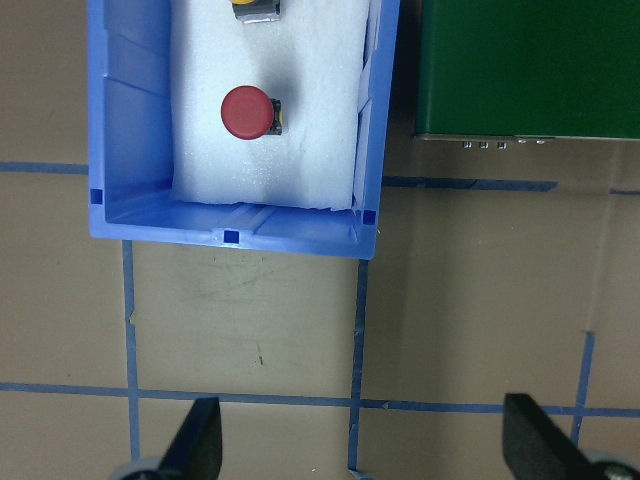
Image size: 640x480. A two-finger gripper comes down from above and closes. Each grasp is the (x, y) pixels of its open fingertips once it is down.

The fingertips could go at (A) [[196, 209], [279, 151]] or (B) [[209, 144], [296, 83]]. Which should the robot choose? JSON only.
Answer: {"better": "B", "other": "slips"}

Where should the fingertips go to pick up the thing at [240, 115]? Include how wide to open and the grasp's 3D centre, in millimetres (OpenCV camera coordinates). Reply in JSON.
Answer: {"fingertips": [[237, 151], [267, 78]], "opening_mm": 60, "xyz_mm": [-55, -99, 363]}

